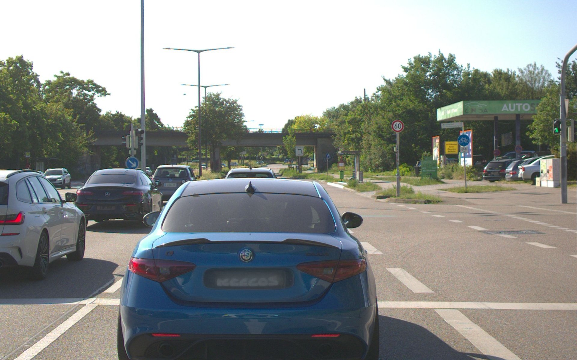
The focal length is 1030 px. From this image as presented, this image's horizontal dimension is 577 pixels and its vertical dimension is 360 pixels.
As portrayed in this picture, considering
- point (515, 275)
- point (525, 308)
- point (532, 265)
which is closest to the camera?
point (525, 308)

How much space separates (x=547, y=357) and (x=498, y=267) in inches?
291

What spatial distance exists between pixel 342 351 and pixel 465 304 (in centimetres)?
533

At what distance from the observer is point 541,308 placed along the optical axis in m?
11.2

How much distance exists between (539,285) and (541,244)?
688 centimetres

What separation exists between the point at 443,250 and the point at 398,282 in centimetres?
550

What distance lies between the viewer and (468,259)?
55.0ft

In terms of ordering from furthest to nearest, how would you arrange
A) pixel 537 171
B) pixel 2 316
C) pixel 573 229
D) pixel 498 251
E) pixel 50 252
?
pixel 537 171
pixel 573 229
pixel 498 251
pixel 50 252
pixel 2 316

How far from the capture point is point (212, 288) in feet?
21.2

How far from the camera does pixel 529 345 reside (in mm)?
8908

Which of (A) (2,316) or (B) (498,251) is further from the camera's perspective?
(B) (498,251)

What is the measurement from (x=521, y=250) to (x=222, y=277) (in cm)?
1300

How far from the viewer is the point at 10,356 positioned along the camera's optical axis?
320 inches

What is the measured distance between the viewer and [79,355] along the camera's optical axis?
8.23m

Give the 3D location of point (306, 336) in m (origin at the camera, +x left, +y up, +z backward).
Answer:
(-0.12, -0.98, -6.37)

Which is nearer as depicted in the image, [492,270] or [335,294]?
[335,294]

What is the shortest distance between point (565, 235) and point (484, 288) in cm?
1020

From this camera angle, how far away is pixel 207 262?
645cm

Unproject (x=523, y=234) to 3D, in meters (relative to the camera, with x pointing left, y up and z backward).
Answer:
(-5.29, -1.29, -22.96)

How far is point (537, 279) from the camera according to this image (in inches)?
552

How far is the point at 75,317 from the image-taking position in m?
10.2

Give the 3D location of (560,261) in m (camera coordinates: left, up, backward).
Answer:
(-4.41, -1.37, -16.56)
